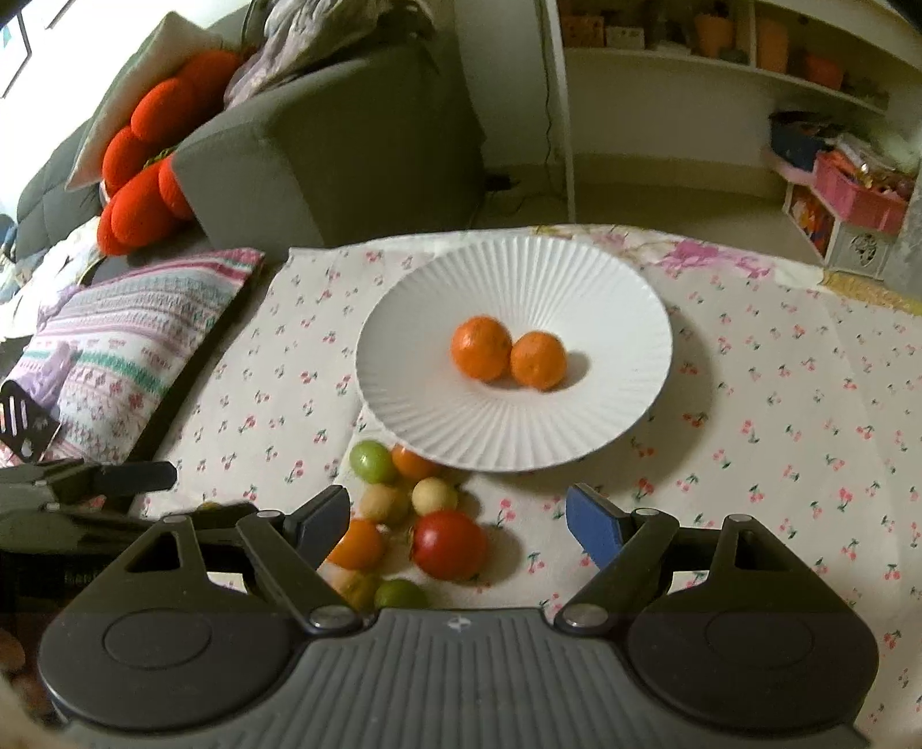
Prompt: Need the farther of the orange tomato @ column 360, row 549 and the white ribbed plate @ column 568, row 290 from the camera.
A. the white ribbed plate B. the orange tomato
Response: A

Prompt: Need the farther of the cherry-print cloth @ column 785, row 414 and the striped cushion @ column 136, row 329 from the camera.
A. the striped cushion B. the cherry-print cloth
Response: A

Prompt: I need the width of the orange fruit @ column 482, row 344.
A. 0.04 m B. 0.02 m C. 0.01 m D. 0.08 m
Response: A

